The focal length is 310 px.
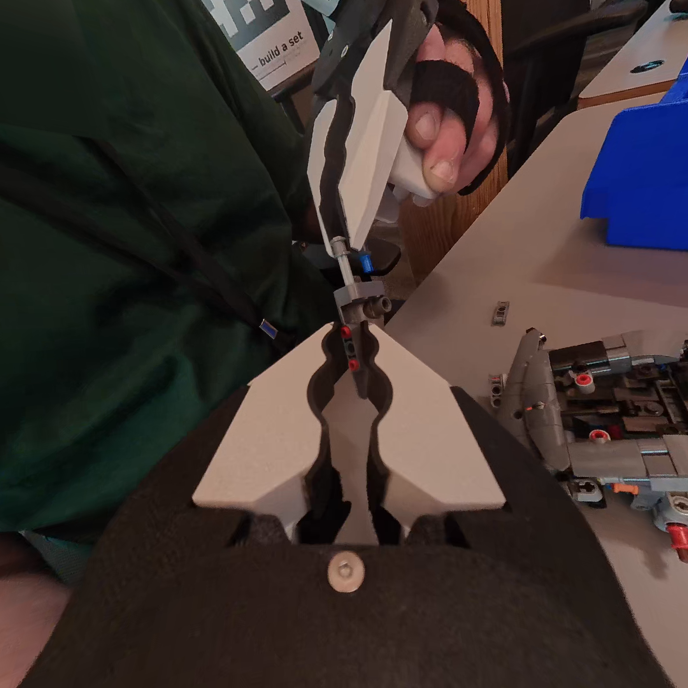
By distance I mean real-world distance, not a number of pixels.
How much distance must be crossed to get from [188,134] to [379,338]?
0.223 meters

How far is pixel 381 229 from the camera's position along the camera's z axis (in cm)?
119.3

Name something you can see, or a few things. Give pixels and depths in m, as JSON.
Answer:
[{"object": "thin light-grey axle", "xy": [345, 266], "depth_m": 0.143}, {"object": "grey connector", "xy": [360, 294], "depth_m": 0.140}, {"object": "green shirt", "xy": [118, 223], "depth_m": 0.198}, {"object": "small grey sub-assembly", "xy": [351, 347], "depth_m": 0.146}]

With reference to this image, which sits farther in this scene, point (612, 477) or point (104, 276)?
point (104, 276)

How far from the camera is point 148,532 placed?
58mm

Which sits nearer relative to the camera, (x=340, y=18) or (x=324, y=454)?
(x=324, y=454)

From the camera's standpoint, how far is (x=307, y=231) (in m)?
0.402

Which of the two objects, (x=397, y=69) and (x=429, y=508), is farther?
(x=397, y=69)

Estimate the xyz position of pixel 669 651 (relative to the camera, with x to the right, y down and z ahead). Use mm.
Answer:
(124, 117, 112)

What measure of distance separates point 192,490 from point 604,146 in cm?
30.0

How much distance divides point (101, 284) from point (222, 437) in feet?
0.543

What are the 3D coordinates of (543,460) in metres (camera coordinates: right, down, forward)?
(0.098, 0.057, 0.149)

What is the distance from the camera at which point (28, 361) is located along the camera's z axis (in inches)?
6.49

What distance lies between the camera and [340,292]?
0.144 meters

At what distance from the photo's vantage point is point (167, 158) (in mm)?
219

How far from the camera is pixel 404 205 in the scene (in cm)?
66.7

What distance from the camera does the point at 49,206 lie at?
17.2 centimetres

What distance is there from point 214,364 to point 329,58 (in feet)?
0.652
